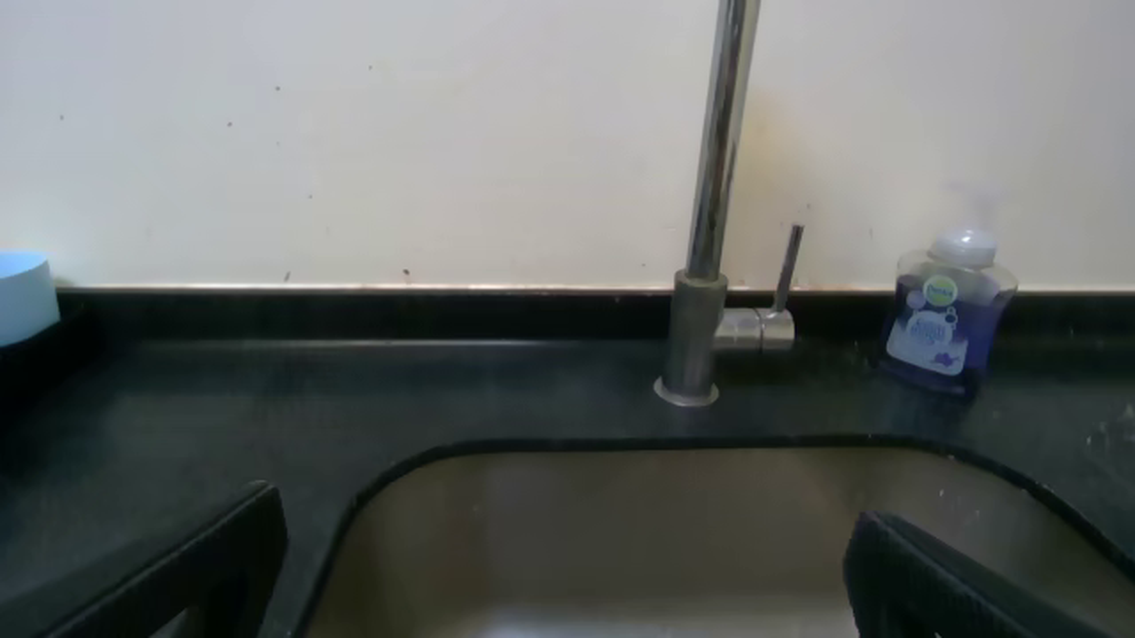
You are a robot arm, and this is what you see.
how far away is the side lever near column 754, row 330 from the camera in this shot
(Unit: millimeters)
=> 421 millimeters
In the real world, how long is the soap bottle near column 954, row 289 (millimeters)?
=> 123 millimeters
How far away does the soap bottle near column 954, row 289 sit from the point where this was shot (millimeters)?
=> 427 millimeters
